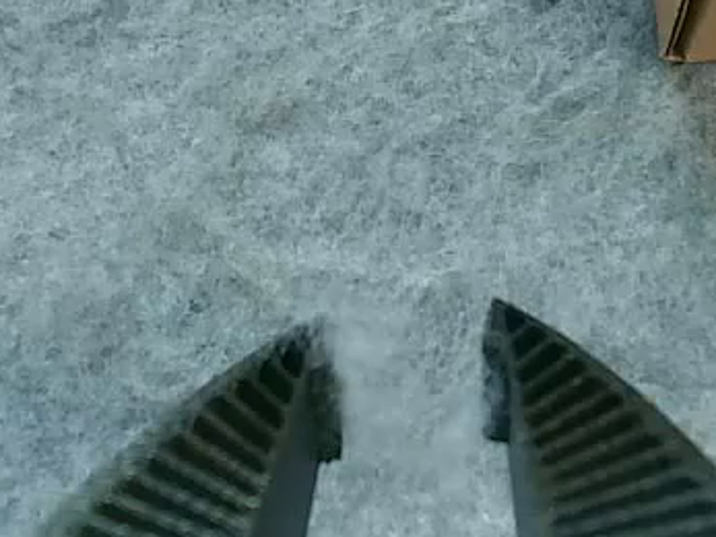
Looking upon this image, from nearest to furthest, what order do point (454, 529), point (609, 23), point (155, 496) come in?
point (155, 496) → point (454, 529) → point (609, 23)

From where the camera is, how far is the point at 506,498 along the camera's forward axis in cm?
15.4

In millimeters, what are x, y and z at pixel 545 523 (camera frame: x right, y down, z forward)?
(18, 24, 90)

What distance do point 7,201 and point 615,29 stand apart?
4.84 inches

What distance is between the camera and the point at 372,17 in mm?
185

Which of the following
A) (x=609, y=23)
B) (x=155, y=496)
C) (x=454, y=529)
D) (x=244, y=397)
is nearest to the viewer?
(x=155, y=496)

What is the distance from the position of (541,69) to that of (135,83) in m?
0.08

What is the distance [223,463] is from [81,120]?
10.4cm

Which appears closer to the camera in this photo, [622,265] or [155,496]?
[155,496]

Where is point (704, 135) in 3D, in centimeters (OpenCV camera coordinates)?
(6.4, -2.4, 16.8)

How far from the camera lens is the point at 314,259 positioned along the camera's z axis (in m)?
0.17

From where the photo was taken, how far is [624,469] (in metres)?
0.10

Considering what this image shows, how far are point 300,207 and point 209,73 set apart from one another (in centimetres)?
3.6

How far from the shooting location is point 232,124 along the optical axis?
18.2cm

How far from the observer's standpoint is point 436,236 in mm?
169

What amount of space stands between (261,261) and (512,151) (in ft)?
0.17

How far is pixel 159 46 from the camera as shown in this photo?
0.621 ft

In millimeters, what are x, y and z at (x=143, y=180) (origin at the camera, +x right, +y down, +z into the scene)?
(-41, -17, 181)

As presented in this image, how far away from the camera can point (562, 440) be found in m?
0.10

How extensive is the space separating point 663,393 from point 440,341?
0.04 meters

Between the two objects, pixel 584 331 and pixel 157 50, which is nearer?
pixel 584 331

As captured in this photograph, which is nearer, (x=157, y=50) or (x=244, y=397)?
(x=244, y=397)

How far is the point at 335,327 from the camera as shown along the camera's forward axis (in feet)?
0.55
